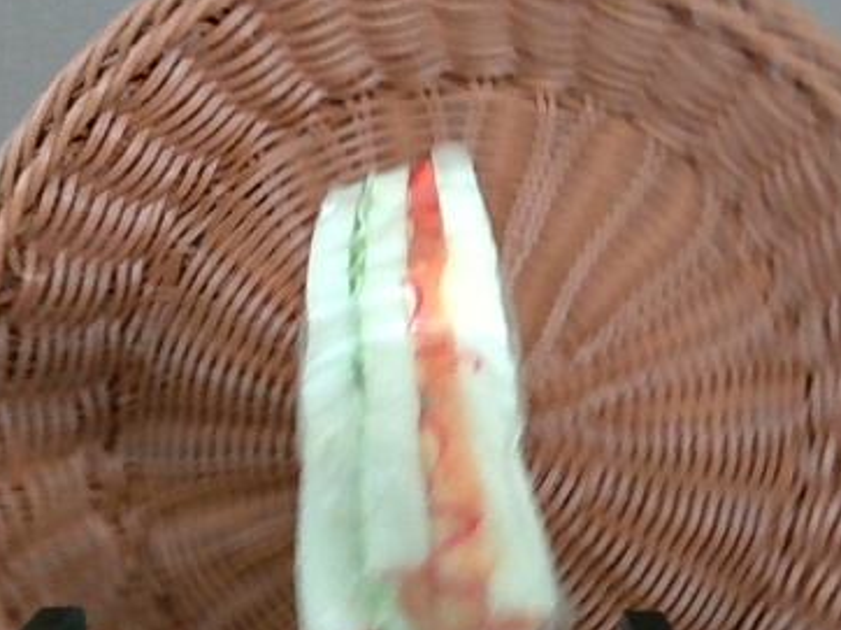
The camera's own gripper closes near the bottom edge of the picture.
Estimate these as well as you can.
How far ahead of the fingertips, along the approach axis, is the basket at [142, 115]? Spell it out.
Answer: Eleven centimetres.
How far is the sandwich at [417, 440] from the end effector fingertips? Spell it out.
Answer: Four centimetres.
With respect to the gripper, is the basket at [142, 115] located on the left or on the right?
Answer: Left.
